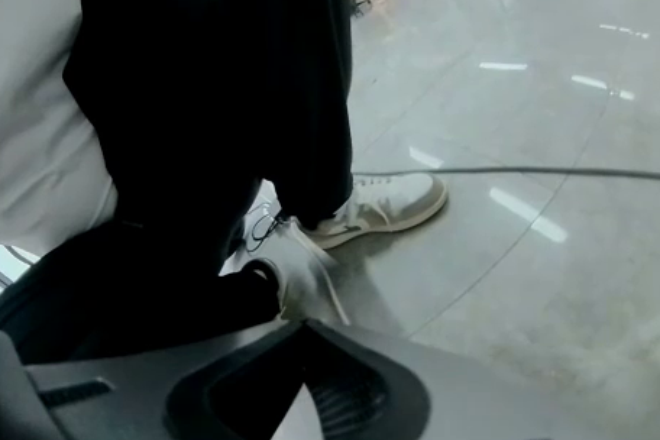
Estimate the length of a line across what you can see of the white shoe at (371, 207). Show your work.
Real size ≈ 21.0 cm
Edges: (320, 221), (446, 189)
Size in pixels = √((446 − 320)² + (221 − 189)²) = 130 px
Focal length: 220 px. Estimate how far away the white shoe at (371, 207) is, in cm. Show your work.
Distance from the camera = focal length × real size / size in pixels = 220 × 21.0 / 130 = 35.5 cm
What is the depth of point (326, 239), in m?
0.401
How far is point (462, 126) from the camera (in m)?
0.355
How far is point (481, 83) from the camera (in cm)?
37.1
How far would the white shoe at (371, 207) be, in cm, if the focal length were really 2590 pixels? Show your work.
Distance from the camera = focal length × real size / size in pixels = 2590 × 21.0 / 130 = 418.4 cm
